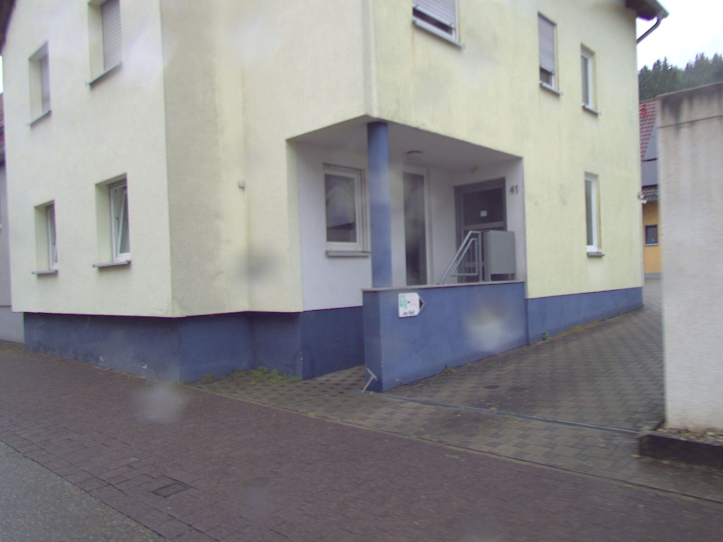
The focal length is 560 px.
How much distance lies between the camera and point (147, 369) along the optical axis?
8.20 metres

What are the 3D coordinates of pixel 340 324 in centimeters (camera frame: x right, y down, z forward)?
(-28, 74, 806)

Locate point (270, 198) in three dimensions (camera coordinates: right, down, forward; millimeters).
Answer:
(-1226, -958, 7746)

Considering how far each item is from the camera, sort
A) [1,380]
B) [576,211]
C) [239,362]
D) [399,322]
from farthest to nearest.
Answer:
[576,211] > [1,380] > [239,362] > [399,322]

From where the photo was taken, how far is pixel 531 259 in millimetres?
9031

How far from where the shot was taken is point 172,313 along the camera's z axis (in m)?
7.43

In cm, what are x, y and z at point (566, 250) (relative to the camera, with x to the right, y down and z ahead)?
(371, -36, 998)

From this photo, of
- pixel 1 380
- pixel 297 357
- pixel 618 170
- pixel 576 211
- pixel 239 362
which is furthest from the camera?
pixel 618 170

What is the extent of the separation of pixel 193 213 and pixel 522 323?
5.21 m

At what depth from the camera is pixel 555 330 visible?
375 inches

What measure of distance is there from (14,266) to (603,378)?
1344 centimetres

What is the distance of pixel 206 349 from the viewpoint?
7.87 meters

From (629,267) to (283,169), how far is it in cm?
852

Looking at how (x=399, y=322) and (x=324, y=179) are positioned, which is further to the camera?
(x=324, y=179)

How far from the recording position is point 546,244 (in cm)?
945

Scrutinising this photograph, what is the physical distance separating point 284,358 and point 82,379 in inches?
134

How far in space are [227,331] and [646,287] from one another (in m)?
9.95

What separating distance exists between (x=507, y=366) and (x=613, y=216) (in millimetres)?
5441

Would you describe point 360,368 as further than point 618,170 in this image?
No

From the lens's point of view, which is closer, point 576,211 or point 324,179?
point 324,179

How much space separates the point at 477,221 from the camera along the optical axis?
10537 mm

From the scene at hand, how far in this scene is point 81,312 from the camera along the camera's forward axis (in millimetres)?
9600

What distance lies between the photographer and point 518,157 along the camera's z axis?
8949 mm
